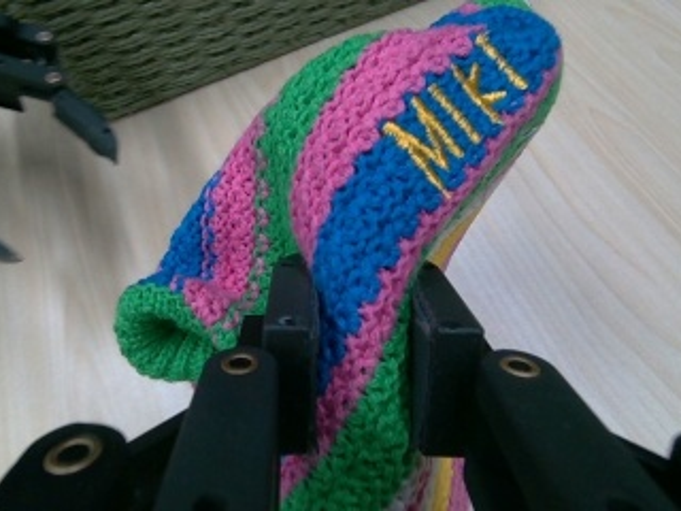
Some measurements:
how about the spot at pixel <37, 75>, is it farther than 38 centimeters from the camera
No
If I'm looking through this camera, how far away is the spot at pixel <243, 245> in centimetres?
12.6 centimeters
What's the camera depth reading for the spot at pixel <622, 252> in centimetres?
26.7 centimeters
Estimate how far the spot at pixel <403, 437> lies from the spot at pixel <39, 360> in the physical scene. In centimetres, please.
26.1 centimeters
From the camera's viewpoint, is the spot at pixel <403, 437> closer in than the spot at pixel <450, 273>?
Yes
Give me the difference in range between the spot at pixel <39, 360> and the spot at pixel <322, 331>, the first being farther. In centimetres, please.
17.3 centimeters
